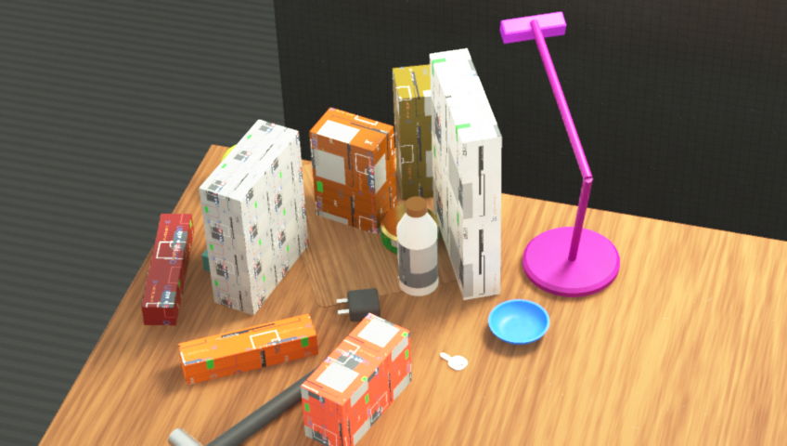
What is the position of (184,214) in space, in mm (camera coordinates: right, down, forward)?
(-307, -13, 2716)

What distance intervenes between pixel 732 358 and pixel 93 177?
174.3 centimetres

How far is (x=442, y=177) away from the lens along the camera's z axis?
8.625 ft

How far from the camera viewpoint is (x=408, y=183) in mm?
2755

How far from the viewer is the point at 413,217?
254.5cm

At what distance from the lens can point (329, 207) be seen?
2.733 m

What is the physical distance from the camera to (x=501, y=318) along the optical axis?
8.450ft

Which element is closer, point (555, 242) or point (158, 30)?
point (555, 242)

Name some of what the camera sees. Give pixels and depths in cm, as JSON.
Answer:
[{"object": "charger", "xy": [360, 304], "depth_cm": 257.8}]

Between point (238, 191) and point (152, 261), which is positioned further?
point (152, 261)

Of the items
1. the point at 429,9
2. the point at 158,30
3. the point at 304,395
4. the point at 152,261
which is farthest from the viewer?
the point at 158,30

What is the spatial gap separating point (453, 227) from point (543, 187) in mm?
624

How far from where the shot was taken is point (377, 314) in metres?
2.579

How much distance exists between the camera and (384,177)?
2.681 m

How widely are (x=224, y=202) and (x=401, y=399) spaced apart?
35.4cm

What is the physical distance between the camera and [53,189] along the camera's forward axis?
3827mm

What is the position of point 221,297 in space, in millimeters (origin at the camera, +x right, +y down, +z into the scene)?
(-243, 105, 2612)

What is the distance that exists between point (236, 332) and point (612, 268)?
54.1cm
